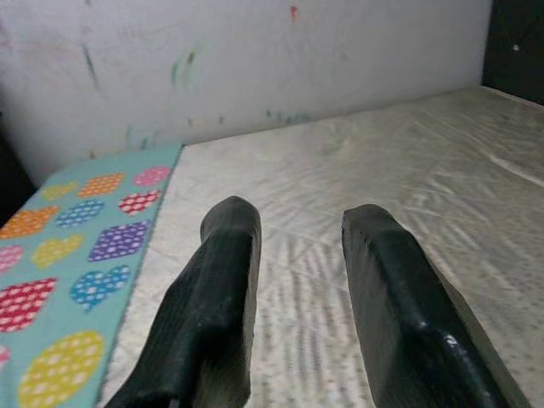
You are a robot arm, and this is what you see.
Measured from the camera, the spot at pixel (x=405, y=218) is 28.4 inches away.
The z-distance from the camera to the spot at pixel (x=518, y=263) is 22.7 inches.
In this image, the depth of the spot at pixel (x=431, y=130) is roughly 41.5 inches.
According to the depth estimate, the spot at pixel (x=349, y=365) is 18.6 inches from the camera.
